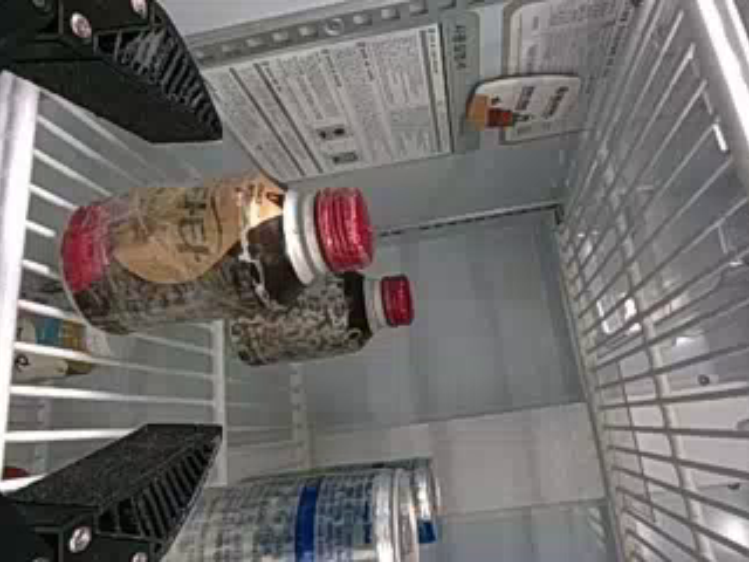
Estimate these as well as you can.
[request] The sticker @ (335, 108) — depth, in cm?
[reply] 31.9
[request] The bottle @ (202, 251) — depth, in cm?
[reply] 20.5
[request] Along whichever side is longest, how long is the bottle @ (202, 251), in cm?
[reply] 12.7
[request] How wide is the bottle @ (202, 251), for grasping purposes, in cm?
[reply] 5.6
